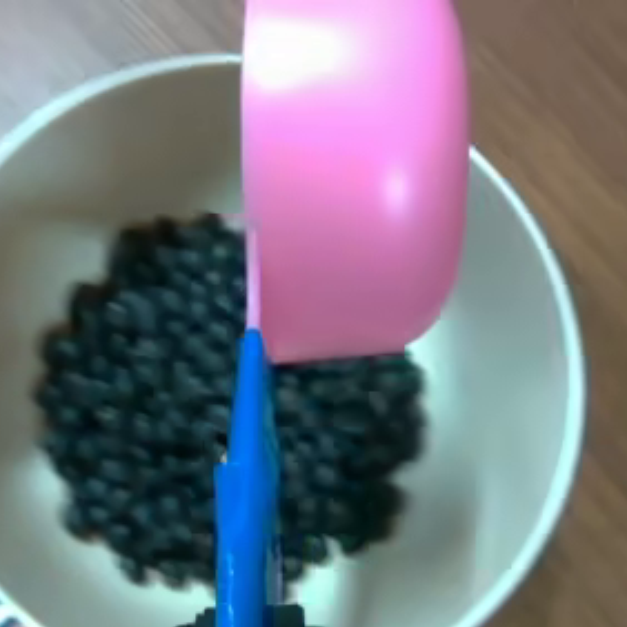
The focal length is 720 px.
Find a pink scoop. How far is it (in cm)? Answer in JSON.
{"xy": [354, 63], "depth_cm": 10.1}
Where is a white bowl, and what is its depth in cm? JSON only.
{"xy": [121, 156], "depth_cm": 21.1}
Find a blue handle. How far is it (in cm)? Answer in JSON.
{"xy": [250, 474], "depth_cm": 8.8}
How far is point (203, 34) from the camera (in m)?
0.320
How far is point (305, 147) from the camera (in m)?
0.101
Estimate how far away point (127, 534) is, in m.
0.218
